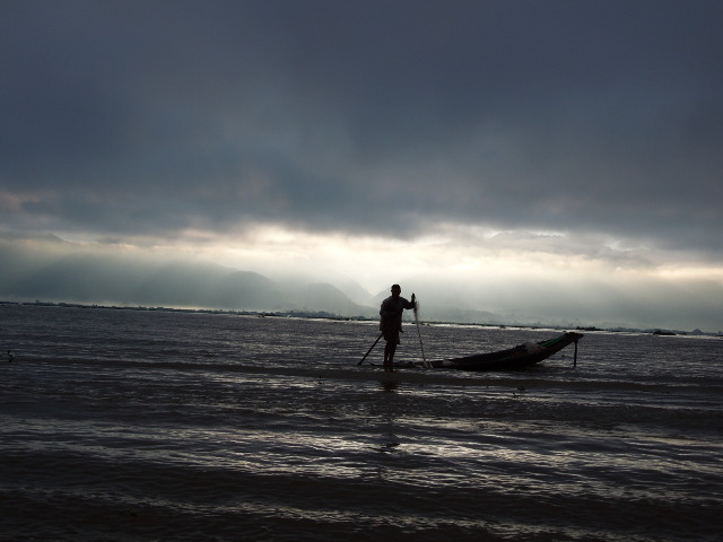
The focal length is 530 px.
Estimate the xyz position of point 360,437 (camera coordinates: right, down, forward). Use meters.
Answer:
(-0.01, 2.57, 8.10)

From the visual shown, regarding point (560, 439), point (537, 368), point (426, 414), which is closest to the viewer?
point (560, 439)

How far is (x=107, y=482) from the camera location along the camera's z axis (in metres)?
5.53

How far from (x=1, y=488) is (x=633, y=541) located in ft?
19.4

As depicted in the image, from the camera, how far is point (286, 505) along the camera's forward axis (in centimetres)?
502

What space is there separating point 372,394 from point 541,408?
410 centimetres

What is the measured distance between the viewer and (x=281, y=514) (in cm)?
479

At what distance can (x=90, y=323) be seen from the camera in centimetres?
7362

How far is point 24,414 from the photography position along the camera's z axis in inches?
358

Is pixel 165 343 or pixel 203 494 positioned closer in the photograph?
pixel 203 494

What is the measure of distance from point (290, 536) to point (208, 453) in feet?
9.61

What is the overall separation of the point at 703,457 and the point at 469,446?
11.1ft

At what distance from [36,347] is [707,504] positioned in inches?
1170

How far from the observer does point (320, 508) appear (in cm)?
496

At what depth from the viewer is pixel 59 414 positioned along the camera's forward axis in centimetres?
922

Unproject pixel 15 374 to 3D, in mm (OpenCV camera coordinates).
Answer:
(-9788, 2922, 14852)

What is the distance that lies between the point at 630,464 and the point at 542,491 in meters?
2.17

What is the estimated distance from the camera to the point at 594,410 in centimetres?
1203

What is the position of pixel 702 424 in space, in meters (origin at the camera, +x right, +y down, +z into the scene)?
(6.99, 3.14, 10.78)

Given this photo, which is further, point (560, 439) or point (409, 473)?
point (560, 439)

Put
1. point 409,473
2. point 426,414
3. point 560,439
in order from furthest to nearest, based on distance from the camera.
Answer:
1. point 426,414
2. point 560,439
3. point 409,473

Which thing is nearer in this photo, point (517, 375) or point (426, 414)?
point (426, 414)

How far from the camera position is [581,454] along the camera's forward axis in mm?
7500
